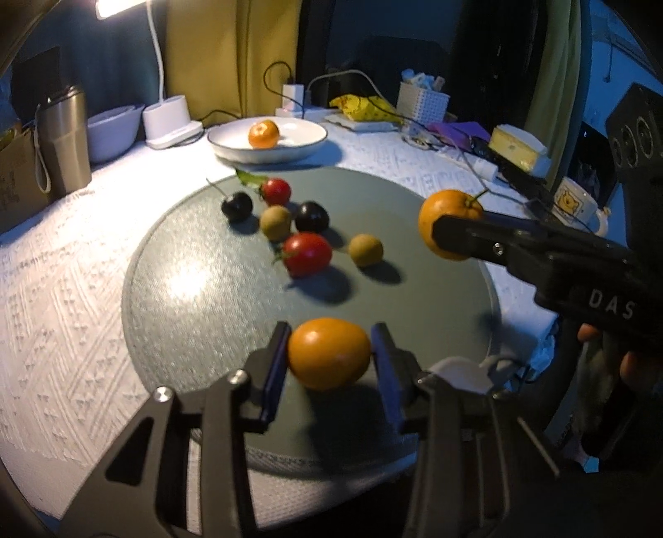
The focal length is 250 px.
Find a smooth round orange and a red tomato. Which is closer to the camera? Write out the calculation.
Smooth round orange: pixel (327, 350), depth ≈ 9.4 cm
Red tomato: pixel (307, 253), depth ≈ 16.0 cm
Depths: 9.4 < 16.0
Answer: smooth round orange
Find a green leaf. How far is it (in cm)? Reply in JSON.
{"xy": [249, 180], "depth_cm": 25.6}
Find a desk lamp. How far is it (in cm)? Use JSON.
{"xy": [166, 120], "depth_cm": 33.2}
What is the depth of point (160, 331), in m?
0.129
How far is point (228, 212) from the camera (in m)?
0.196
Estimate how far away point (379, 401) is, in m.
0.122
